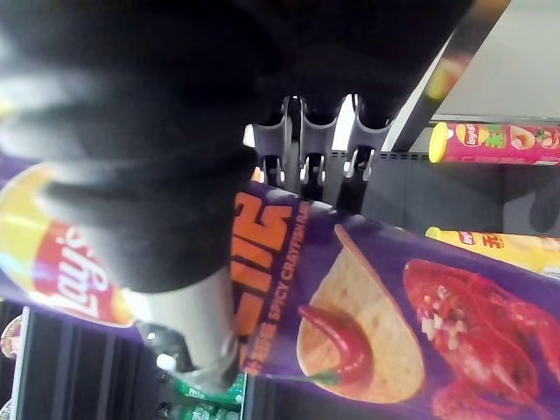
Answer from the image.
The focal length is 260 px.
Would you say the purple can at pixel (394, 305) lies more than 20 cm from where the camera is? No
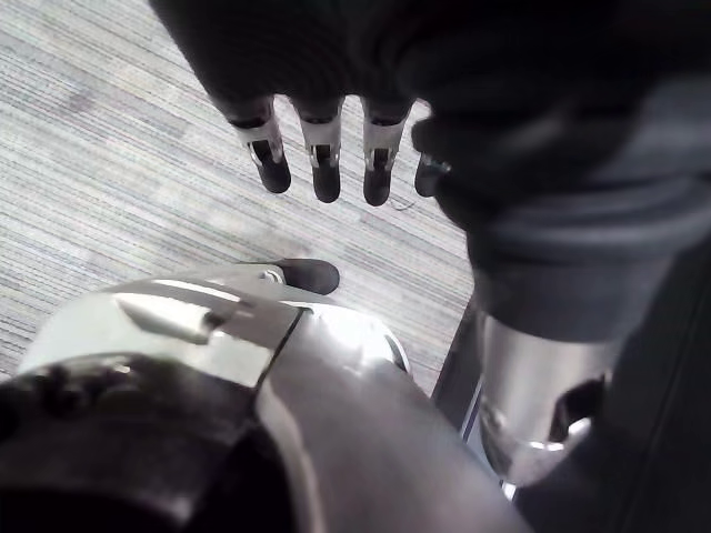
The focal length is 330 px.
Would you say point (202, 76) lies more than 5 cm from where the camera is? Yes
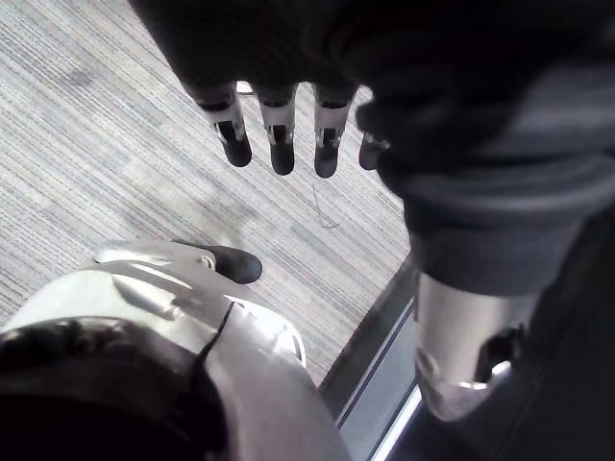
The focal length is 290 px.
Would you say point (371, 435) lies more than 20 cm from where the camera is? Yes
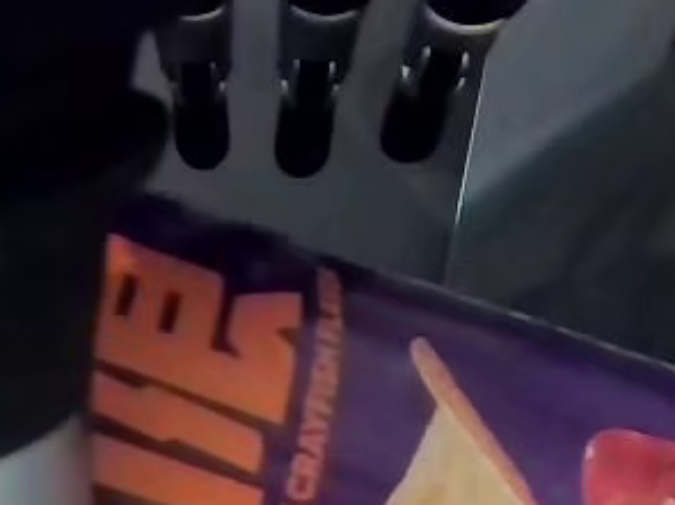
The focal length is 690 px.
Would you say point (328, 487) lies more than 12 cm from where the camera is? No
